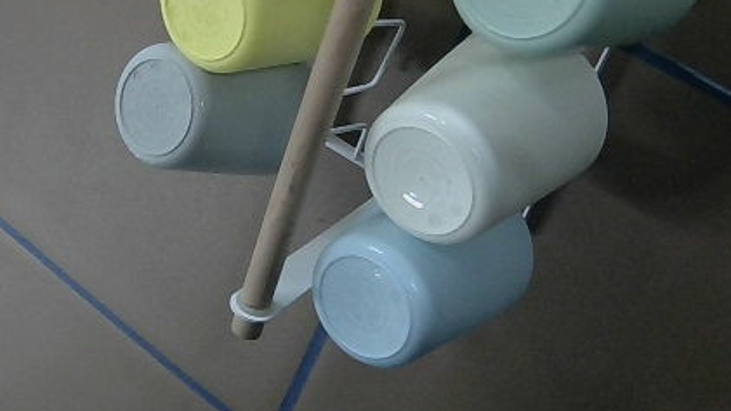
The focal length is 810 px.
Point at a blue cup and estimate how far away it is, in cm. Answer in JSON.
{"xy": [421, 290], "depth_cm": 31.3}
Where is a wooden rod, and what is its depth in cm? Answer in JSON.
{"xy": [346, 47], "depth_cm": 28.7}
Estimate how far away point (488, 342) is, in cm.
48.9
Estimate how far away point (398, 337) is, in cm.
31.8
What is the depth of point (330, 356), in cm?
56.1
